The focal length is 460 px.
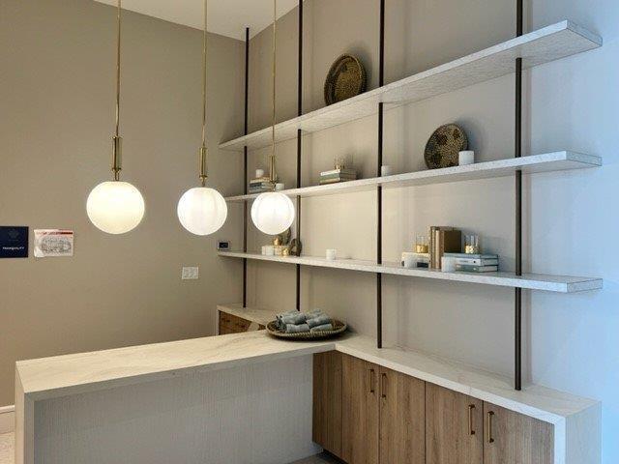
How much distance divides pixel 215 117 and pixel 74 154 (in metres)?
1.30

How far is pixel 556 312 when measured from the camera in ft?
6.84

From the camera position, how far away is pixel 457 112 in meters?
2.53

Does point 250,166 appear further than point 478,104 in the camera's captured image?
Yes

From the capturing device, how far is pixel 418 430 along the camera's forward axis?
2.34 meters

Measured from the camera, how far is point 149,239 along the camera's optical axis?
4008 millimetres

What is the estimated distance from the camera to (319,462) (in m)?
2.94

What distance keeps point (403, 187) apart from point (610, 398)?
1.51 m

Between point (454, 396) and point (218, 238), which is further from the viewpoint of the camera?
point (218, 238)

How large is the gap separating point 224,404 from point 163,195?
6.88 feet

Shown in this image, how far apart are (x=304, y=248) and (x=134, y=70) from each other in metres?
2.14

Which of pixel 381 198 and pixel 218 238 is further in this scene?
pixel 218 238

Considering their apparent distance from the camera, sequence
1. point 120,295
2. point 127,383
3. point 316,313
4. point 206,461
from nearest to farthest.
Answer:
point 127,383 < point 206,461 < point 316,313 < point 120,295

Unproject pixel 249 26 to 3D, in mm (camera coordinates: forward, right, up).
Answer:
(4262, -566, 1923)

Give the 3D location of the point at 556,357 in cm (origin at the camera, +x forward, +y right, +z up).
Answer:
(208, 113, -57)

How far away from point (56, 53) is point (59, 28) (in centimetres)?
21

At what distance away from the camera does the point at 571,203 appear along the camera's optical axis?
6.69 feet

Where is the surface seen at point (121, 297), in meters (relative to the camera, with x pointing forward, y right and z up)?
(3.88, -1.60, -0.56)

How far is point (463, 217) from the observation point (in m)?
2.48

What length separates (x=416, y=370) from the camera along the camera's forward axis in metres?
2.33

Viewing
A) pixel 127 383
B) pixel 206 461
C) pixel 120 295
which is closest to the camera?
pixel 127 383

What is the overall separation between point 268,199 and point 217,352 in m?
0.96

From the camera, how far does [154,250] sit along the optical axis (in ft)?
13.2
